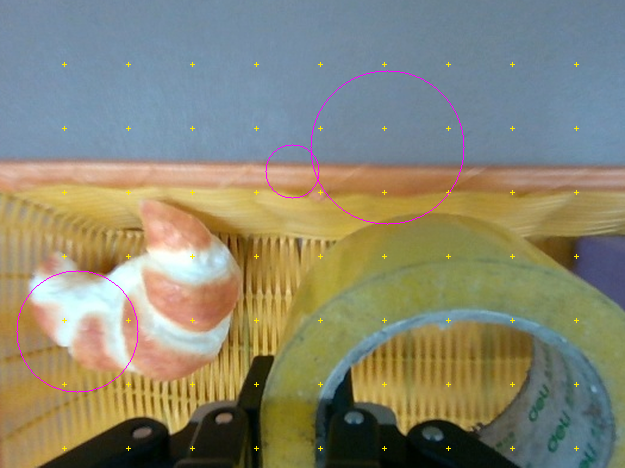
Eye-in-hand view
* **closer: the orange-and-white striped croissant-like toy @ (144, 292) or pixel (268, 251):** The orange-and-white striped croissant-like toy @ (144, 292)
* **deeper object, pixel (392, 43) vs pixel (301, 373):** Pixel (392, 43)
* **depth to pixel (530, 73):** 238 mm
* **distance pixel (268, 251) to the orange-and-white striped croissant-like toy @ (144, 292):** 70 mm
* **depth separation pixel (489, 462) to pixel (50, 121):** 160 mm
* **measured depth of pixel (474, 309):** 112 mm
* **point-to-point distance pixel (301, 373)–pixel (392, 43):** 188 mm
